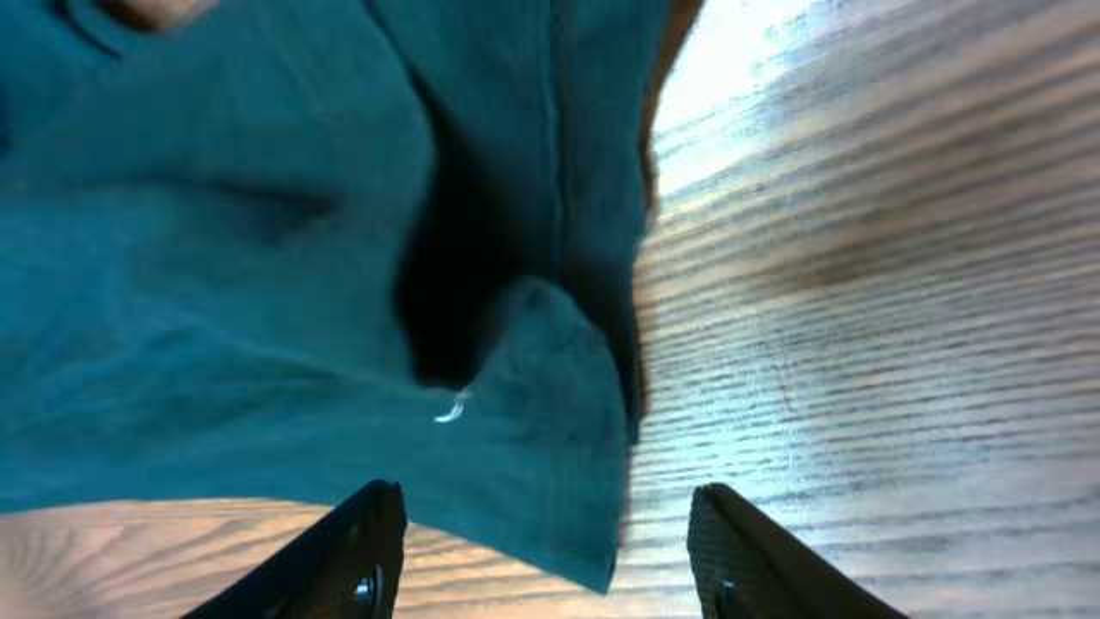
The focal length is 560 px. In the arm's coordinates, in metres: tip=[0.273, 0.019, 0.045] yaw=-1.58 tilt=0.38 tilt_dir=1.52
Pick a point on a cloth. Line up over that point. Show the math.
Cloth: pixel (322, 212)
Going straight down, the gripper lands at: (627, 365)
Offset right in the image ~ -0.084 m
Offset up in the image ~ 0.033 m
Image right, in the arm's axes = (cos(yaw), sin(yaw)) = (cos(-1.58), sin(-1.58)) = (-0.009, -1.000)
Image up, in the arm's axes = (-sin(yaw), cos(yaw)) = (1.000, -0.009)
Move = offset right * image right + offset up * image up = -0.084 * (-0.009, -1.000) + 0.033 * (1.000, -0.009) = (0.034, 0.084) m
New position = tip + move = (0.273, 0.019) + (0.034, 0.084) = (0.307, 0.103) m
Length of the move = sqrt(0.034**2 + 0.084**2) = 0.091 m
Lined up before the move (within 0.02 m)? 0.091 >= 0.02, so no
